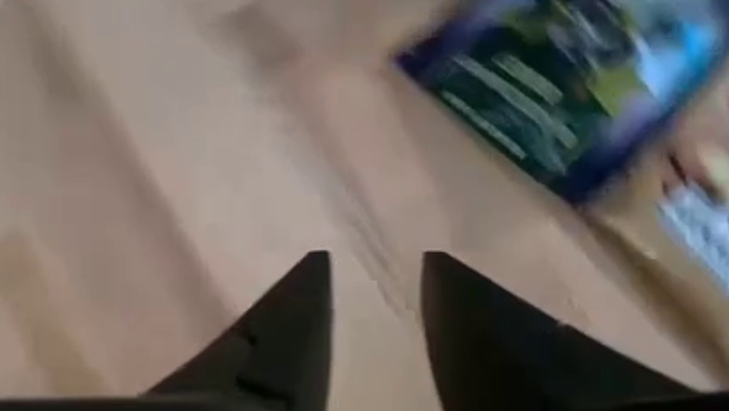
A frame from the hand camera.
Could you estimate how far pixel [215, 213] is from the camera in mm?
161mm.
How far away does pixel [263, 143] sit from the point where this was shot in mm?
162mm.
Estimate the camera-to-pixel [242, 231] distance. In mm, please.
160mm.
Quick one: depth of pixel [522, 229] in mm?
151mm.
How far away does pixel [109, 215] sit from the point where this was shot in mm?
165mm.
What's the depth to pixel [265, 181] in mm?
161mm.
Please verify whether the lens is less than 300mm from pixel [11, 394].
Yes.
